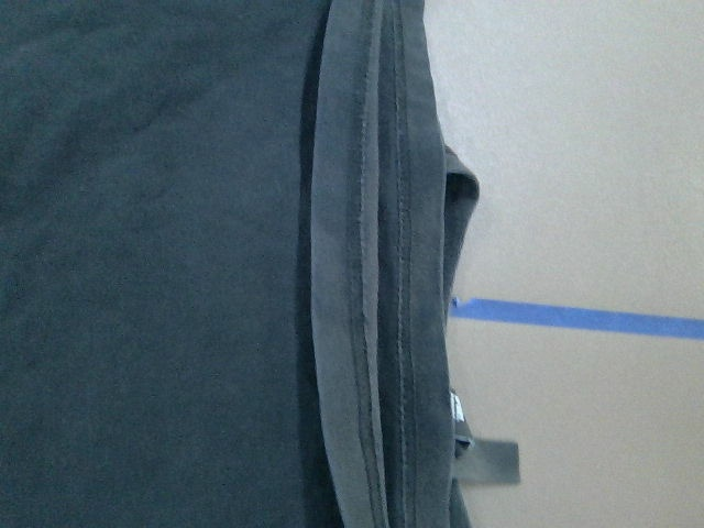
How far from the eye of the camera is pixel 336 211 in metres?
0.223

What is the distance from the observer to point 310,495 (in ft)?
0.644

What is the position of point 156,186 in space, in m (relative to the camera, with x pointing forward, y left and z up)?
(0.219, 0.085, 0.033)

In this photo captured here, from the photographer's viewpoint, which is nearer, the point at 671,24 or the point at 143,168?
the point at 143,168

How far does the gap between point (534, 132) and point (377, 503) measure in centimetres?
19.4

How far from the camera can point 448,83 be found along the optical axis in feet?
0.868

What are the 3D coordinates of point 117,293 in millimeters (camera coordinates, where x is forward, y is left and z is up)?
(205, 95, -12)

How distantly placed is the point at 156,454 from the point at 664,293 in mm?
243

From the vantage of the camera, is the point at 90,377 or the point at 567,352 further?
the point at 567,352

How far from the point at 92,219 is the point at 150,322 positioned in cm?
5.0

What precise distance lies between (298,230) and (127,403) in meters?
0.097

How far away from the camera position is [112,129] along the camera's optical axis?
0.223 m

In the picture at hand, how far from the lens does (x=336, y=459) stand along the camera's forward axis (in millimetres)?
198

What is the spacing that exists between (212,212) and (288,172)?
0.038 meters

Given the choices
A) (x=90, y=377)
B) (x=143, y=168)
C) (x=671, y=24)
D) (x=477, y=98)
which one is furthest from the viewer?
(x=671, y=24)

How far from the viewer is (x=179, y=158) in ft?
0.734

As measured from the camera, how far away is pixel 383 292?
218 millimetres

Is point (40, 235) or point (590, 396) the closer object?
point (40, 235)

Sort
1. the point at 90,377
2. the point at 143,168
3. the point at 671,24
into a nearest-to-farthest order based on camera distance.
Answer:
the point at 90,377, the point at 143,168, the point at 671,24

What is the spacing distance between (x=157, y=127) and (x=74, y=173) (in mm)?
40

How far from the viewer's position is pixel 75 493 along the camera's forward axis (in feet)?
0.607

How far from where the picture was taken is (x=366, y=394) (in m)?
0.204

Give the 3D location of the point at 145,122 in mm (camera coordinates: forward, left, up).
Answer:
(226, 92, 62)
